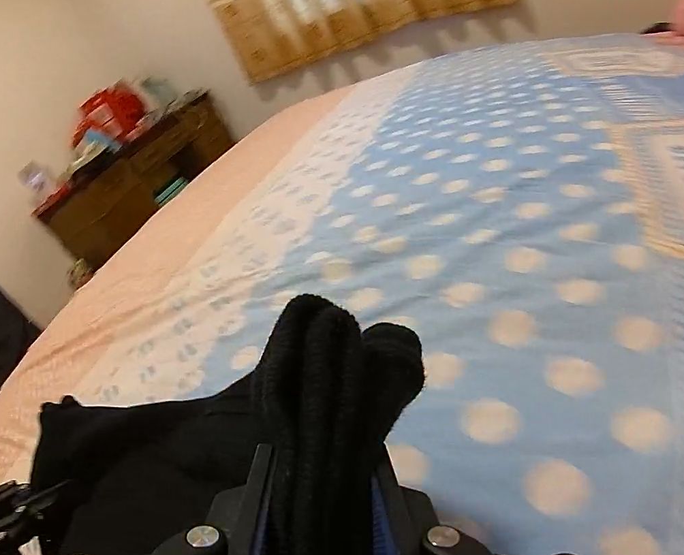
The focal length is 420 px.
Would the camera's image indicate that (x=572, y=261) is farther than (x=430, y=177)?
No

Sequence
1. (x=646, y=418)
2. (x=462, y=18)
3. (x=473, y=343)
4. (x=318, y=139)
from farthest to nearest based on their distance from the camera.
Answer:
(x=462, y=18) > (x=318, y=139) > (x=473, y=343) > (x=646, y=418)

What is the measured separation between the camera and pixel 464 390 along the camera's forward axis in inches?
9.55

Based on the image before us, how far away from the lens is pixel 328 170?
2.172 ft

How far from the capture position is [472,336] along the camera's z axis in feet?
0.900

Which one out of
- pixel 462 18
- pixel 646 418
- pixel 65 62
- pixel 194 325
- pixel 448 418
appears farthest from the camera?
pixel 65 62

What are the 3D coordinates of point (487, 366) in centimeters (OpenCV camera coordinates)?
(9.3, 5.4, 25.0)

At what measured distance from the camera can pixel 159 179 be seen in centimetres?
218.5

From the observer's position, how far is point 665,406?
6.74 inches

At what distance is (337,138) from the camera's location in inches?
31.66

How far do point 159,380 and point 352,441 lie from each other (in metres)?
0.353

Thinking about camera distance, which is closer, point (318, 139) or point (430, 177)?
point (430, 177)

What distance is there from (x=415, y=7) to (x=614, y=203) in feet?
6.192

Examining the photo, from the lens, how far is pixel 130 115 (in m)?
2.228

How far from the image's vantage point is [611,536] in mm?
135

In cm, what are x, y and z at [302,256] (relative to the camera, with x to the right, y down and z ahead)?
(-4.4, -2.4, 46.3)

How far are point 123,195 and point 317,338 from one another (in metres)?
2.103

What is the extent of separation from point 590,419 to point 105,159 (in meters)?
2.151

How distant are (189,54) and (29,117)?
3.449ft

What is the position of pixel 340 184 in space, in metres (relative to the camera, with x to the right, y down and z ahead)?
(-0.001, -0.132, 0.587)

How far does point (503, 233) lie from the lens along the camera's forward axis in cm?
34.9

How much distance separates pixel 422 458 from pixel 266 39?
2.393m

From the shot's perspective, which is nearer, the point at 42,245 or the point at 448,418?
the point at 448,418
